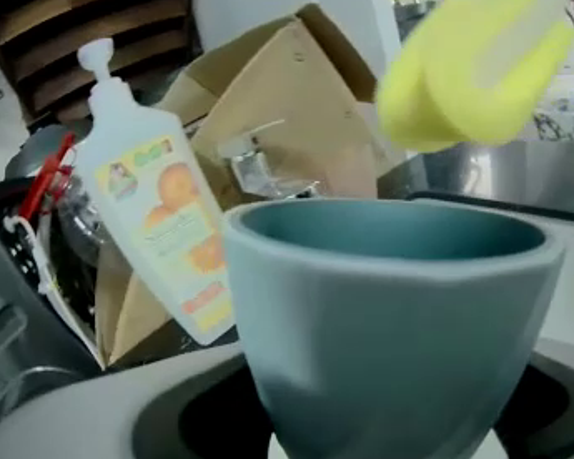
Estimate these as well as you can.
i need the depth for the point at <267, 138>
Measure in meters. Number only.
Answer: 0.344
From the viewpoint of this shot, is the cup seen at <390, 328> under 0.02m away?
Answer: No.
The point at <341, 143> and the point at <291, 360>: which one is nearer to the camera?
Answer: point at <291, 360>
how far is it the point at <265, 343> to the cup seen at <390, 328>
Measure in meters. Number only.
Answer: 0.033
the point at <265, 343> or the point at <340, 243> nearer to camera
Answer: point at <265, 343>
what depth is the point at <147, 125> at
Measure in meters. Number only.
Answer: 0.211
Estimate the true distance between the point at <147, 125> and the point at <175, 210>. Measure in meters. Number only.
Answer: 0.077
